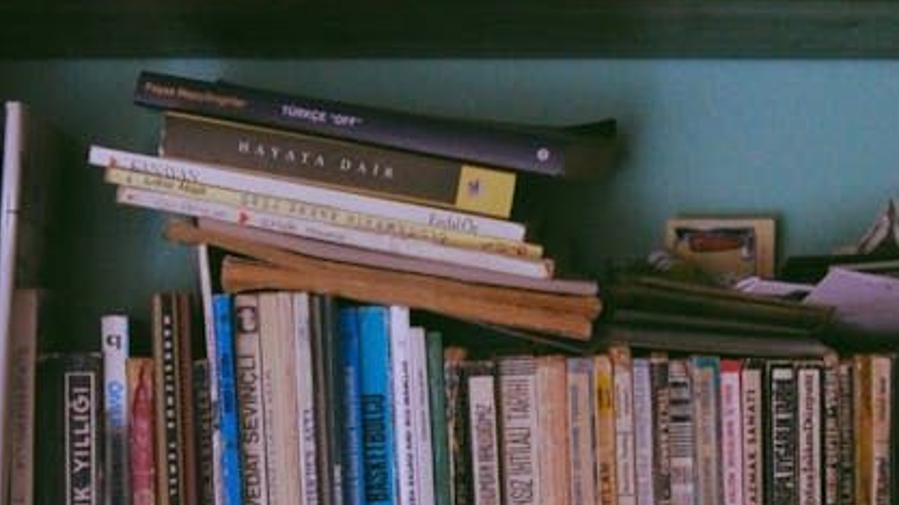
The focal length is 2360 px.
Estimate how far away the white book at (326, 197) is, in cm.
132.2
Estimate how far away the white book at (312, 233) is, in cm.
132.5
